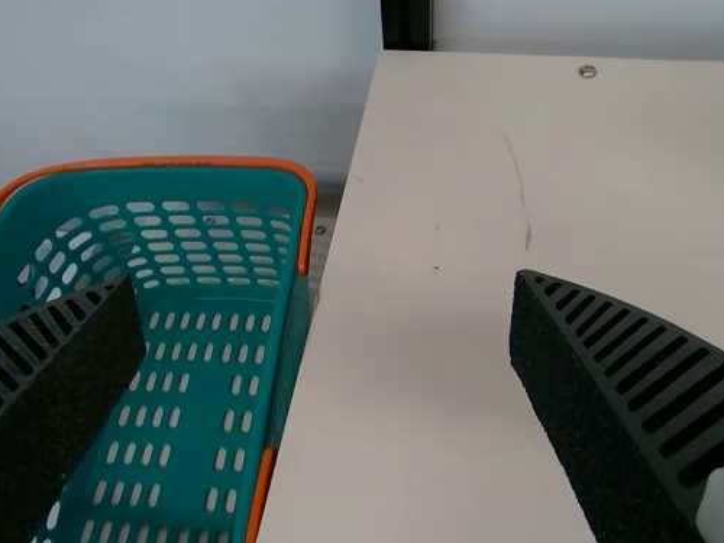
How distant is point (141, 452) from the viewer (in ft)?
1.565

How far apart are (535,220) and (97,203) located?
35.8 centimetres

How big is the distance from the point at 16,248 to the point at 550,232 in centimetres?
40.3

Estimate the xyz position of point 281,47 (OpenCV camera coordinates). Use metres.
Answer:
(-0.077, -0.216, 0.546)

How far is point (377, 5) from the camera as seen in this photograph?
50.1 centimetres

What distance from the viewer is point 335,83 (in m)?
0.572

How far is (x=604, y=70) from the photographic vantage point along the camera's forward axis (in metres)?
0.470

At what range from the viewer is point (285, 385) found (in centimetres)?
36.8

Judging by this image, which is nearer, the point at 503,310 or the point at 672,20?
the point at 503,310

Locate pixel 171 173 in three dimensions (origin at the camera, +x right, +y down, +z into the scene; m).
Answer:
(-0.156, -0.081, 0.463)

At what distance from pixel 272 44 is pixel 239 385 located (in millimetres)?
324

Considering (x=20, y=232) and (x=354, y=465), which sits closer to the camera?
(x=354, y=465)

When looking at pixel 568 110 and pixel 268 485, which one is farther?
pixel 568 110

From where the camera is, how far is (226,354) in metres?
0.526

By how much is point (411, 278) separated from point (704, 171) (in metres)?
0.230

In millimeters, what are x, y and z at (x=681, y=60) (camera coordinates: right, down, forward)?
(293, -194, 515)

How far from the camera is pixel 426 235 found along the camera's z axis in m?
0.402

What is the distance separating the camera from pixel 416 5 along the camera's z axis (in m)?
0.484

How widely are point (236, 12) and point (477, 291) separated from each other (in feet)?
1.146

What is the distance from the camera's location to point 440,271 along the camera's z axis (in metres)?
0.385

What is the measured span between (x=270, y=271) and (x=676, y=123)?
366 millimetres
